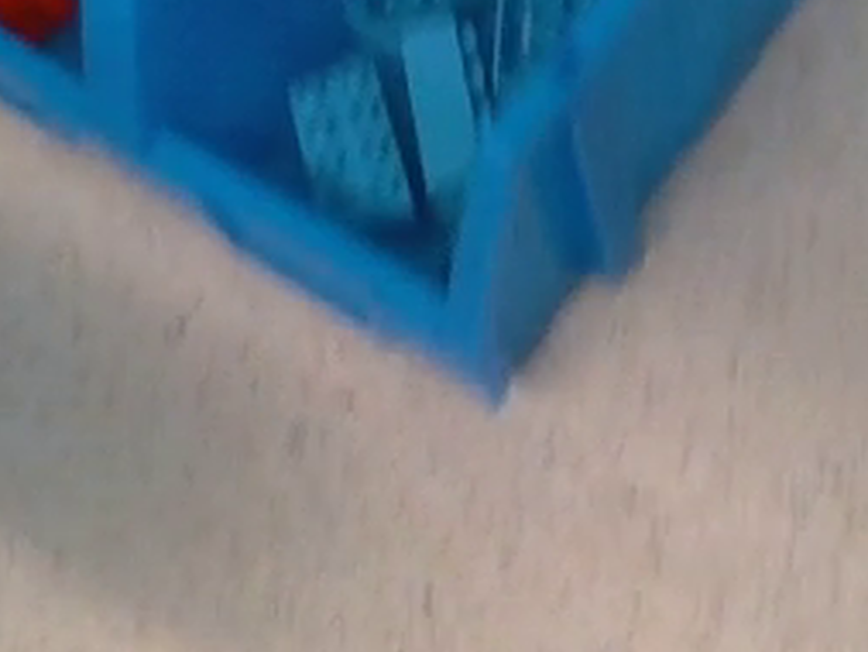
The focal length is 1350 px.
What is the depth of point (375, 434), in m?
0.434
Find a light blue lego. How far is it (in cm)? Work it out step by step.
Pixel: (341, 111)
Opposite edges: (302, 160), (394, 135)
Size in pixels = sqrt((394 - 302)**2 + (160 - 135)**2) = 95 px
True size ~ 3.2 cm
Depth = focal length * true size / size in pixels = 1350 * 3.2 / 95 = 45.5 cm
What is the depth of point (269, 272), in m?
0.471
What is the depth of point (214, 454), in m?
0.448
